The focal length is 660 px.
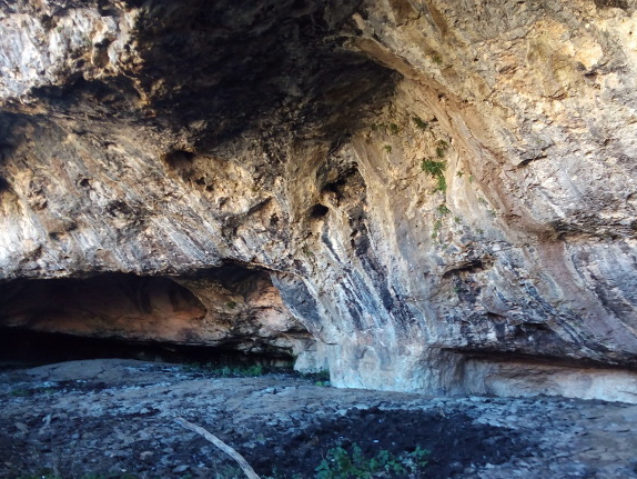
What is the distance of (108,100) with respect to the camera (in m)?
7.11

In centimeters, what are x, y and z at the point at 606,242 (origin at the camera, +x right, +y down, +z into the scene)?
(261, 3, 578)

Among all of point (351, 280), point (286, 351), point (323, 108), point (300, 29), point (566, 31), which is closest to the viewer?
point (566, 31)

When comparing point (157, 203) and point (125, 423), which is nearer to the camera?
point (125, 423)

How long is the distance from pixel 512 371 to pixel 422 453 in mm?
2929

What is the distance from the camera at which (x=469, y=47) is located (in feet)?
17.7

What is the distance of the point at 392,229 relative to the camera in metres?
7.69

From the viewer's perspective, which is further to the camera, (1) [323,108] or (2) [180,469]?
(1) [323,108]

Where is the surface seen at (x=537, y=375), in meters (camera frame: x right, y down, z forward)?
(2.68, 1.65, 7.79)

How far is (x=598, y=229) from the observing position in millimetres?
5728

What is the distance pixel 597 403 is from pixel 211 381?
5.35m

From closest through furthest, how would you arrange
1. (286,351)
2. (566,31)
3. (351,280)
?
(566,31), (351,280), (286,351)

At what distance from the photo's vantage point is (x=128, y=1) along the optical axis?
5.50 metres

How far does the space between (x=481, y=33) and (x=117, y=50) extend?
321 centimetres

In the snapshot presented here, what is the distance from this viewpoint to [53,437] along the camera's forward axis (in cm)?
691

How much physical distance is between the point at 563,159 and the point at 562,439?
7.96 feet

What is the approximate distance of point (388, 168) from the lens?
7414 mm

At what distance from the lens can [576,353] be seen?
22.7 feet

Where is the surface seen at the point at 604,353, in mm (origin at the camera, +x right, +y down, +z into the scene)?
(2998, 1197, 6643)

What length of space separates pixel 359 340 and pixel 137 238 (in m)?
3.73

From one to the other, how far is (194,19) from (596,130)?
11.3 feet

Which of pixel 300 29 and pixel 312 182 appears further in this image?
pixel 312 182

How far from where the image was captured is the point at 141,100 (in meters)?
6.89
